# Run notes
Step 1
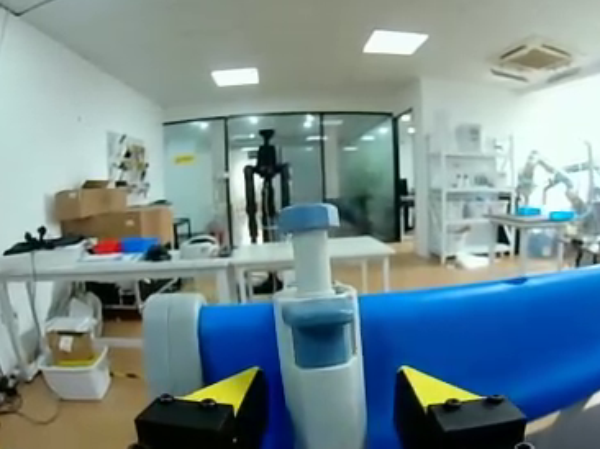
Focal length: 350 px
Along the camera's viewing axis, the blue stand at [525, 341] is 0.12 m out.
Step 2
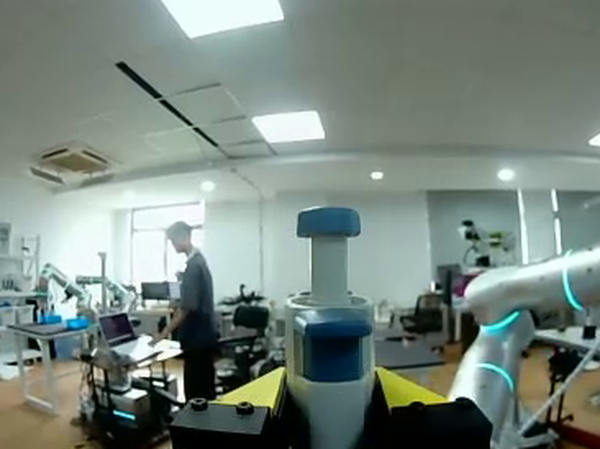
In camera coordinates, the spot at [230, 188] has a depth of 5.11 m.
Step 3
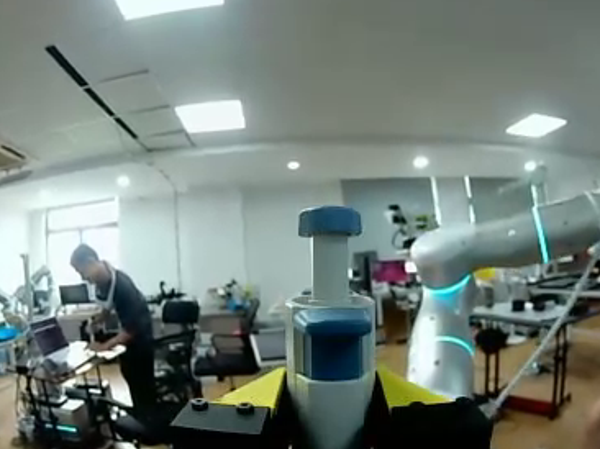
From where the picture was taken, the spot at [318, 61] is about 2.37 m away.
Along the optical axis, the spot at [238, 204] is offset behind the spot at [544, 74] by 2.98 m.
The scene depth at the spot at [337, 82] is 2.71 m.
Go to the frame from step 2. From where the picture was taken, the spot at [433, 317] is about 4.37 m away.
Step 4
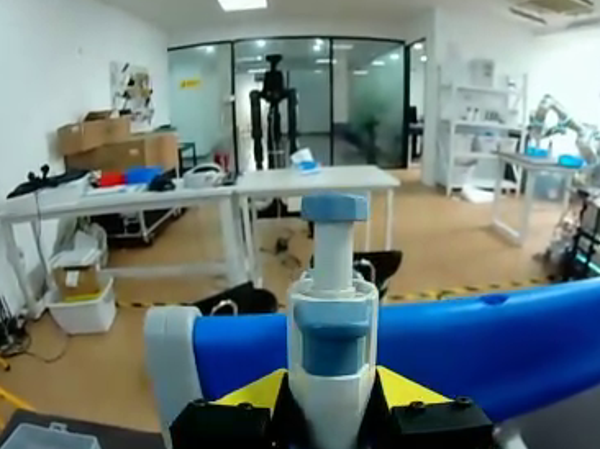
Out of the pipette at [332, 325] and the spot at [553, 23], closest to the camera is the pipette at [332, 325].
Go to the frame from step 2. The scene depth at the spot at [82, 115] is 2.57 m.
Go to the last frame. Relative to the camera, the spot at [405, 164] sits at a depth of 5.75 m.
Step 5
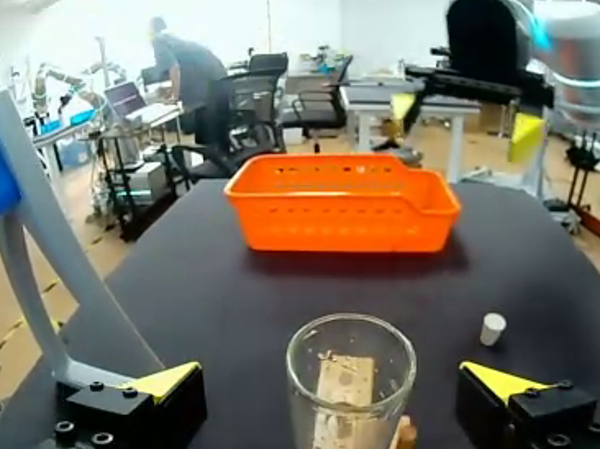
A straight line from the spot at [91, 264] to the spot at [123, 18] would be 6.33 m long.
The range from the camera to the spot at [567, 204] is 1.95 m.
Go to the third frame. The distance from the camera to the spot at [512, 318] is 1.95 m.
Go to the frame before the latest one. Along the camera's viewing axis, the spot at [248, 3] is 3.92 m out.
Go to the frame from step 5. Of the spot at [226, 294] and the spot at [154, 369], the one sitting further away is the spot at [226, 294].
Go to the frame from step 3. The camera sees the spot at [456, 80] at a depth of 2.64 m.
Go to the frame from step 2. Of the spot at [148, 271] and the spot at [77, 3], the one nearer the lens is the spot at [77, 3].
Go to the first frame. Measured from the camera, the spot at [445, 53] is 3.45 m away.
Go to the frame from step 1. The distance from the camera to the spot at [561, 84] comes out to 3.41 m.
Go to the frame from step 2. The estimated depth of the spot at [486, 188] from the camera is 5.14 m.
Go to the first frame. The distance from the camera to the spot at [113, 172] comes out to 3.77 m.
